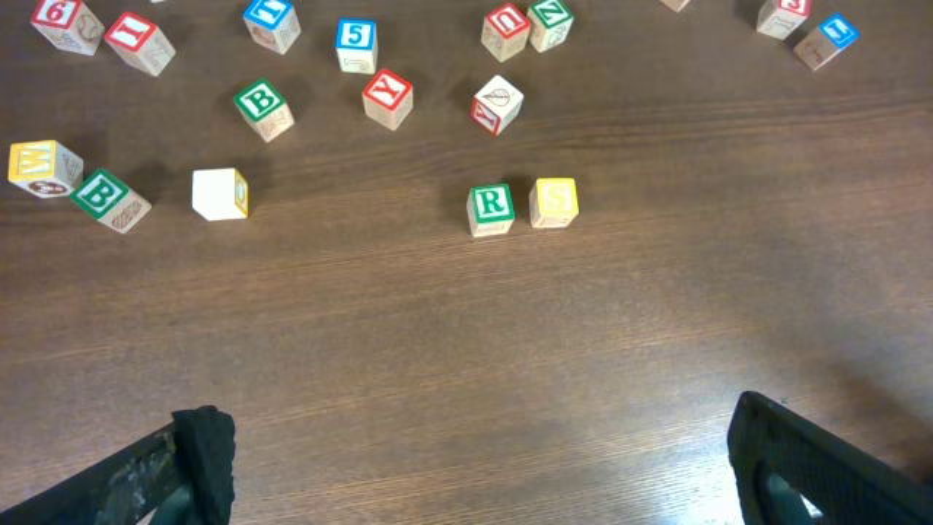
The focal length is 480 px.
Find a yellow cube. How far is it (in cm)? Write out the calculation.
Position in the image: (554, 201)
Edges: (554, 178), (554, 228)
Span in pixels = 228 - 178 = 50 px
Physical span ≈ 3.9 cm
Distance from the camera = focal length * physical span / span in pixels = 480 * 3.9 / 50 = 37.4 cm
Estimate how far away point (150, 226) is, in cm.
36.1
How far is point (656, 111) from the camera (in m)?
0.432
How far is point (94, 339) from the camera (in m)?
0.335
